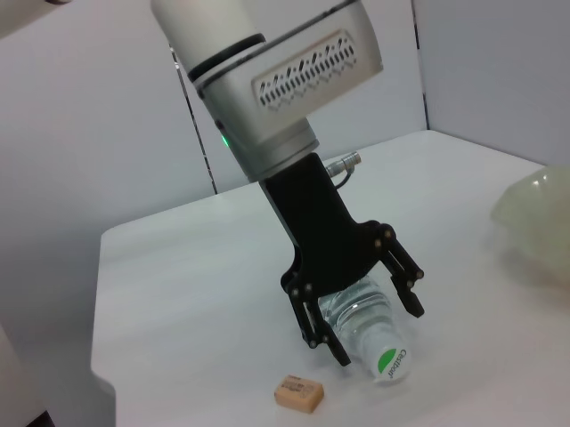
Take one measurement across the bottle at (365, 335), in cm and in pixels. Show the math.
Actual span ≈ 4.5 cm
Edges: (343, 346), (393, 323)
Span in pixels = √((393 - 343)² + (346 - 323)²) = 55 px
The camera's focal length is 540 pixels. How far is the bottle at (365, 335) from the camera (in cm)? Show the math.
Distance = focal length · actual span / span in pixels = 540 · 4.5 / 55 = 44.2 cm
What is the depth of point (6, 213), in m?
0.84
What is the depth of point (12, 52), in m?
0.77
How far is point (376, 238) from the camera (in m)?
0.39
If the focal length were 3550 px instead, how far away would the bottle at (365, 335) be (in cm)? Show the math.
Distance = focal length · actual span / span in pixels = 3550 · 4.5 / 55 = 290.5 cm
